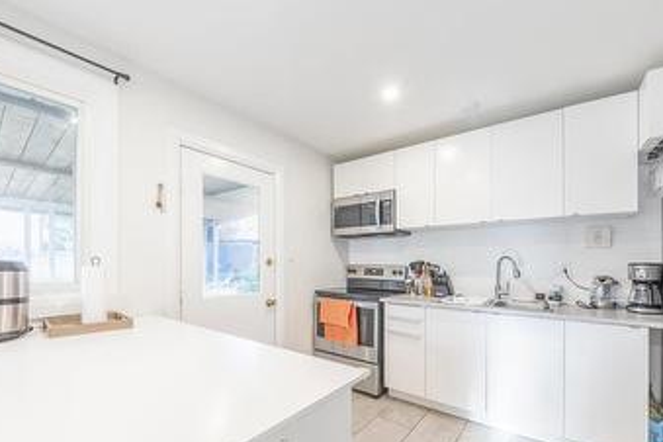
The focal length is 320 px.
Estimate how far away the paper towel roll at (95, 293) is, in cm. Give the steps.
Endpoints: (94, 255), (93, 324)
Actual size ≈ 30.8 cm
Size in pixels = √((94 - 93)² + (324 - 255)²) = 69 px
Depth = focal length × actual size / size in pixels = 320 × 30.8 / 69 = 142.8 cm
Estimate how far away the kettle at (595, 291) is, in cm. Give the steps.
Endpoints: (562, 274), (619, 286)
Actual size ≈ 39.4 cm
Size in pixels = √((619 - 562)² + (286 - 274)²) = 58 px
Depth = focal length × actual size / size in pixels = 320 × 39.4 / 58 = 217.4 cm
